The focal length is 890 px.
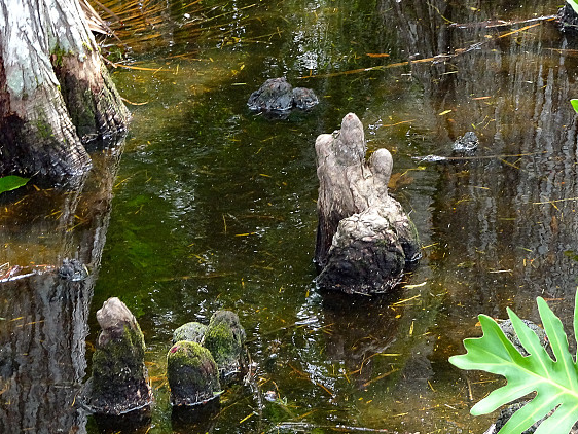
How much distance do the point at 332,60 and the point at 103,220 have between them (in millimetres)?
2795

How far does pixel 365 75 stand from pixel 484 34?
1.41 metres

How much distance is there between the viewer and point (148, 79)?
7.48m

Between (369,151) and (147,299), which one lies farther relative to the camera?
(369,151)

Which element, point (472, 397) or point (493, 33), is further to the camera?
point (493, 33)

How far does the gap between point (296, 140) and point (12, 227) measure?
6.52 feet

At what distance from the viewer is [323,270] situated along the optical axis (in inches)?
186

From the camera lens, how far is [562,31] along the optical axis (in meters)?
7.72

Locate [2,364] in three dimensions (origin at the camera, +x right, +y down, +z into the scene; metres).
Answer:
(-1.38, 0.71, 4.40)

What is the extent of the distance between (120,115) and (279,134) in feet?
4.14

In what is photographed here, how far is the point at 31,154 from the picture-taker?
6169mm

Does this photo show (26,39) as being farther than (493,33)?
No

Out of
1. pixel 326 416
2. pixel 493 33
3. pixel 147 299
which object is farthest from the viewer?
pixel 493 33

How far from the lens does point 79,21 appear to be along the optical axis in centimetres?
638

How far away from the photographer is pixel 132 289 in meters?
4.90

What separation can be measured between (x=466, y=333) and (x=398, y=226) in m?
0.74

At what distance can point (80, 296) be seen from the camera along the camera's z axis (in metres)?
4.90

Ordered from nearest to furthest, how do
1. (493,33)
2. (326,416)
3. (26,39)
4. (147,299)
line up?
(326,416) → (147,299) → (26,39) → (493,33)

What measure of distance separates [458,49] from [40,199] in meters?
3.78

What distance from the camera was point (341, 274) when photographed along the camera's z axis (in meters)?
4.63

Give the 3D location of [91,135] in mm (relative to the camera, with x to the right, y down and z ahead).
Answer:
(-1448, -600, 6557)

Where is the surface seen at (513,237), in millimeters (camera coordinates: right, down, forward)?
(1282, 115, 5011)

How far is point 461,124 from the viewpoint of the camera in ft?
20.7
